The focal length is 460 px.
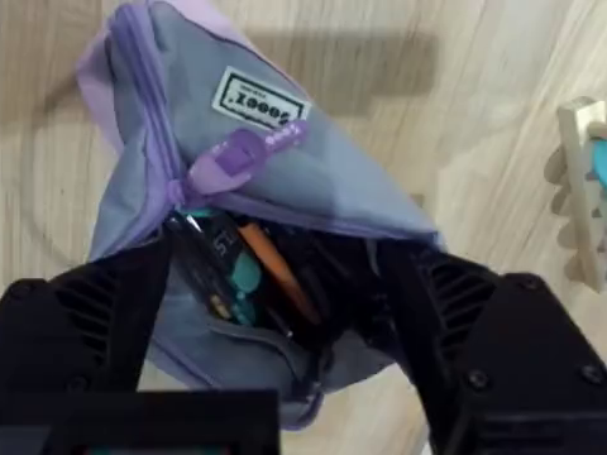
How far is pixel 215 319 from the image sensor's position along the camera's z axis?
23.1 centimetres

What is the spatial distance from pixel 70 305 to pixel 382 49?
187 mm

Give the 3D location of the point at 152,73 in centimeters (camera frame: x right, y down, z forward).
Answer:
(-6.1, -6.2, 18.1)

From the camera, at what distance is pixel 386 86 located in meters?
0.245

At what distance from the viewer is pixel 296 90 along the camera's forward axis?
0.198 meters

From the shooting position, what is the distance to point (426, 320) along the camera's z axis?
16.2 centimetres

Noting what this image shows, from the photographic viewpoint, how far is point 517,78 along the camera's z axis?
255 mm

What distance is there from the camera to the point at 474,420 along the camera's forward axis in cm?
12.0

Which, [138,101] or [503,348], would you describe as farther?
[138,101]

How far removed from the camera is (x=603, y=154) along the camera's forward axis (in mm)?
242

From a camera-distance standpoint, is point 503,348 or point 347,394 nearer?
point 503,348

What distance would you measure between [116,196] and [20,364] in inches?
3.03

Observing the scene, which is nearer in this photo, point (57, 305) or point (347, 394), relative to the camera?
point (57, 305)

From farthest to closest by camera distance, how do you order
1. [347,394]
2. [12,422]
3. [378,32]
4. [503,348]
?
1. [347,394]
2. [378,32]
3. [503,348]
4. [12,422]

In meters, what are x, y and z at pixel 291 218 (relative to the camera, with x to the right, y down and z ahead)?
(-0.005, -0.004, 0.190)

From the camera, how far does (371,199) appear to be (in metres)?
0.195

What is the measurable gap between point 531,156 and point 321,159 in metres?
0.148

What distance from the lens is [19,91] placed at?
0.711ft

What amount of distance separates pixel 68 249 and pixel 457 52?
23.6 cm

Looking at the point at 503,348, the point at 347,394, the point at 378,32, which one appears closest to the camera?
the point at 503,348

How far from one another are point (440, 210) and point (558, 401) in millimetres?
167

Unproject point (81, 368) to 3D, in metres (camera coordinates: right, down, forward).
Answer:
(-0.062, 0.039, 0.125)

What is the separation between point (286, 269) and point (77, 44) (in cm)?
15.1
